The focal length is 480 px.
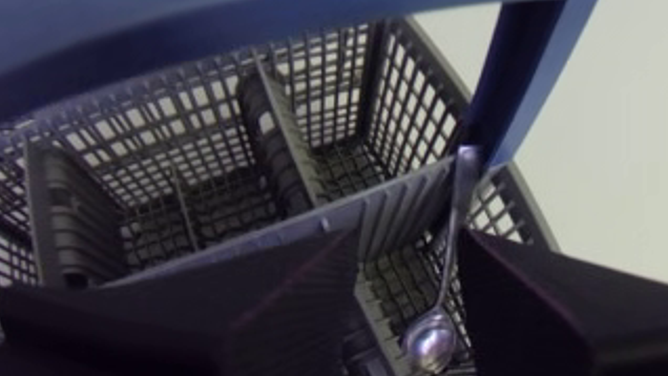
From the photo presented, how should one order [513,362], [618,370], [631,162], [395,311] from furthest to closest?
[631,162]
[395,311]
[513,362]
[618,370]

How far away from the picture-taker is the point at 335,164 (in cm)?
27.3

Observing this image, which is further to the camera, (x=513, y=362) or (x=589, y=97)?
(x=589, y=97)

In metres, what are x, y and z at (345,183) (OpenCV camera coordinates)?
(0.006, -0.002, 0.268)

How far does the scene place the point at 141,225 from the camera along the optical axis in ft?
0.858

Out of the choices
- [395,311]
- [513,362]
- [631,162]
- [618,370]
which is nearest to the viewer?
[618,370]

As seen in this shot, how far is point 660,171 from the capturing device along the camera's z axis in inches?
11.00

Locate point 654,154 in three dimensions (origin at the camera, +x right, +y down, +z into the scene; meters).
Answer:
(0.226, -0.017, 0.284)

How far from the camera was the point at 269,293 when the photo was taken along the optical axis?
6.1 cm

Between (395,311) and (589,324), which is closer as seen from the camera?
(589,324)

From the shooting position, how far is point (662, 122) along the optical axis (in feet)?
0.966

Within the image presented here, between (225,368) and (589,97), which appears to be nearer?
(225,368)

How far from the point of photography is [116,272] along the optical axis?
0.233 metres

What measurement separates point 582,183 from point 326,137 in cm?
16.5

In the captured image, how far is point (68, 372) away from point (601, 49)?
0.385 metres

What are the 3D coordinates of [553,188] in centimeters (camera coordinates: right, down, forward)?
(13.5, 0.3, 27.5)

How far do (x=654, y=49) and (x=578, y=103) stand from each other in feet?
0.368

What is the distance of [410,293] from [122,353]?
0.702ft

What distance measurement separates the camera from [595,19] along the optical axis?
0.331m

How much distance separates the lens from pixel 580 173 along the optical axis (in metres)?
0.279

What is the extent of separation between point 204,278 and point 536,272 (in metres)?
0.049

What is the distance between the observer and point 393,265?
0.817 ft

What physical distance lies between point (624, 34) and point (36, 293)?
414 millimetres
